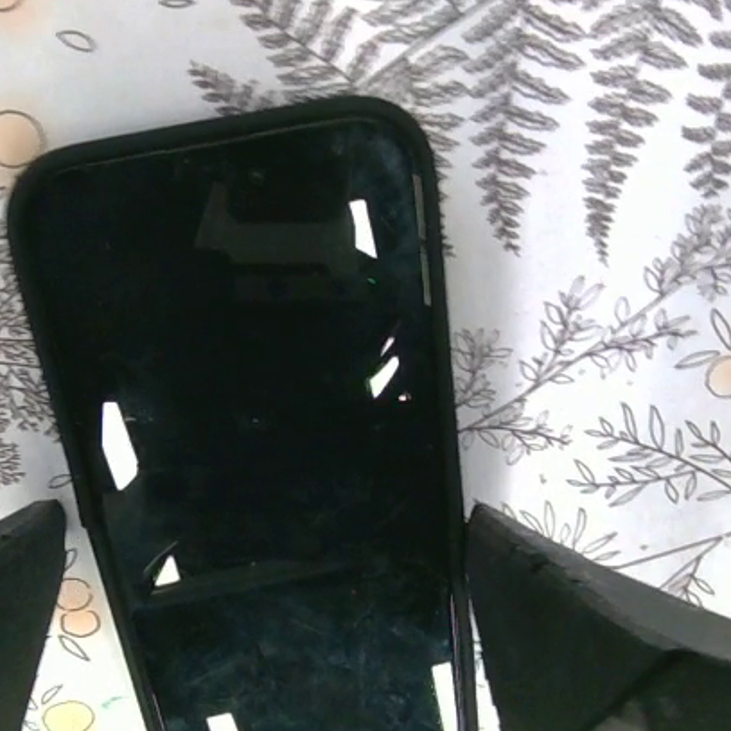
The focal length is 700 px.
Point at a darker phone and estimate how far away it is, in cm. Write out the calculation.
Location: (232, 279)
Opposite edges: (76, 493), (455, 425)
Span in the image = √((455 − 76)² + (493 − 425)²) = 385 px
Actual span ≈ 7.9 cm
Depth = focal length × actual span / span in the image = 700 × 7.9 / 385 = 14.4 cm
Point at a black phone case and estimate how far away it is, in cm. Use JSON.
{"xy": [220, 130], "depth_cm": 12.3}
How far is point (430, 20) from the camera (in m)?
0.120
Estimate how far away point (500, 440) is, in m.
0.149
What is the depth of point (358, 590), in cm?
15.4
